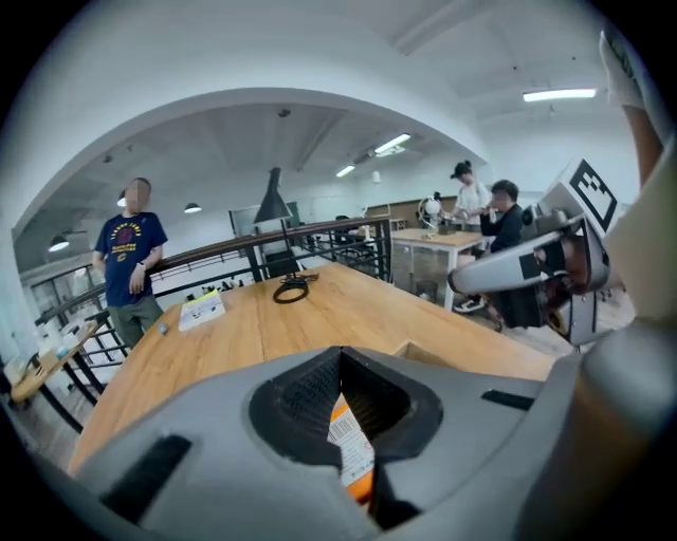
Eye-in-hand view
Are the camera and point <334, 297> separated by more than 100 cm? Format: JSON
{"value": false}

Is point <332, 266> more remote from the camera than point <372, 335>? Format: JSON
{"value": true}

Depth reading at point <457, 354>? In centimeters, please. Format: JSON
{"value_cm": 24.7}

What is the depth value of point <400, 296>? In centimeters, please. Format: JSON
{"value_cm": 49.3}

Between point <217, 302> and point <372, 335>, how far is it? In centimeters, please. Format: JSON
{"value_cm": 60.4}

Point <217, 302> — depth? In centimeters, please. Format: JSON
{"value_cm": 54.9}

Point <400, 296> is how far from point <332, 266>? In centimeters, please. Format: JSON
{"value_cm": 46.2}

